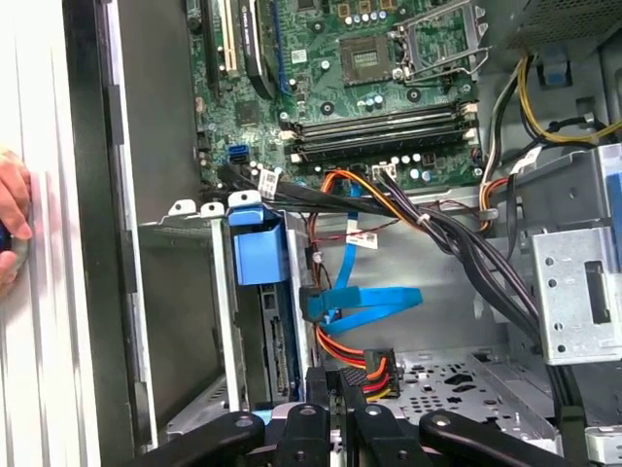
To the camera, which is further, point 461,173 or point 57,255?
point 57,255

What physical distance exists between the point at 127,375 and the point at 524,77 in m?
0.341

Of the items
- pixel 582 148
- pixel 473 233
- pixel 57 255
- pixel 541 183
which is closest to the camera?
pixel 541 183

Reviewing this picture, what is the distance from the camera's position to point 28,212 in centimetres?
38.3

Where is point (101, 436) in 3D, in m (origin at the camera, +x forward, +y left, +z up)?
(0.186, 0.101, -0.097)

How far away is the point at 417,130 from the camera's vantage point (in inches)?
12.50

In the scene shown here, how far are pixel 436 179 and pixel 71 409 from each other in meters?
0.409

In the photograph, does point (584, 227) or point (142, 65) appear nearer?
point (584, 227)

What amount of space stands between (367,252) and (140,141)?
208 millimetres

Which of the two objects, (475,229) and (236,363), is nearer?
(236,363)

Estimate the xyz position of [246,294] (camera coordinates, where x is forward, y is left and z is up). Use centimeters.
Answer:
(20.1, 3.2, -2.9)

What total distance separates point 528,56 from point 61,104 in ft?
1.432

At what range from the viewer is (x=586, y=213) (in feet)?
0.625

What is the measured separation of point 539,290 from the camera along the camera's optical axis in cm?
17.8

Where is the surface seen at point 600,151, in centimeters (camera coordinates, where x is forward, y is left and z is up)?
(17.6, -13.5, 4.0)

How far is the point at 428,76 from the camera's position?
31.9 cm

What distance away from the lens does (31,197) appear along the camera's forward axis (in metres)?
0.389

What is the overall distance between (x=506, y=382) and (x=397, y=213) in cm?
13.9

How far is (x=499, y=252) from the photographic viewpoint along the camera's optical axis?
0.244 meters

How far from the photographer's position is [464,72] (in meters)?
0.320

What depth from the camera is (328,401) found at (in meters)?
0.131

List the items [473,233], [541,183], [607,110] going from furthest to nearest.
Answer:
[607,110] > [473,233] > [541,183]

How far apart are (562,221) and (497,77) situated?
17.5cm
